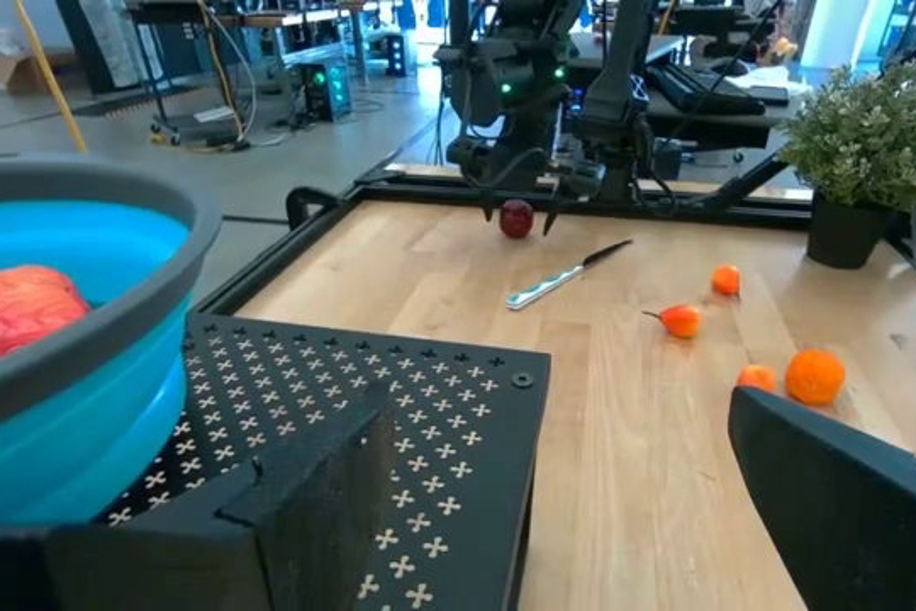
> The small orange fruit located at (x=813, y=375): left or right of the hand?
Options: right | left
right
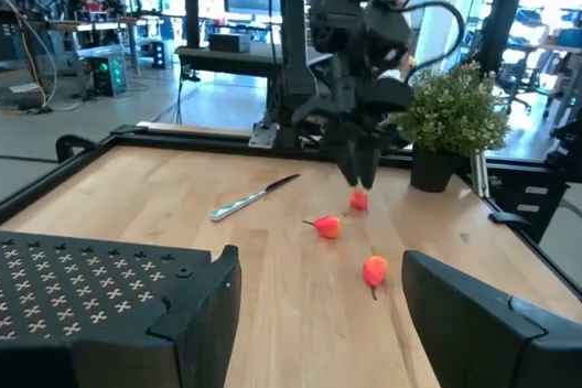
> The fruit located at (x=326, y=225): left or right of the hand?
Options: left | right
right
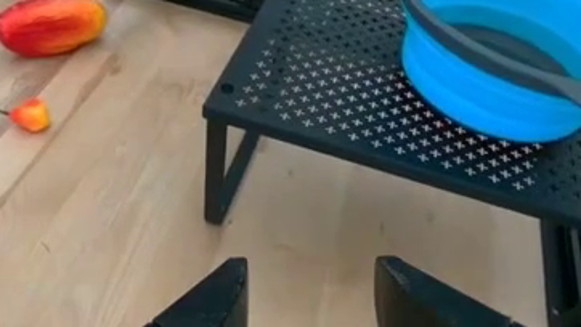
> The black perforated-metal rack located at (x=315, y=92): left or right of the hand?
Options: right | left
right
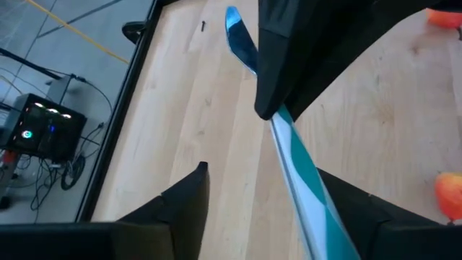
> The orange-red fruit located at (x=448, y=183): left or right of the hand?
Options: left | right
right
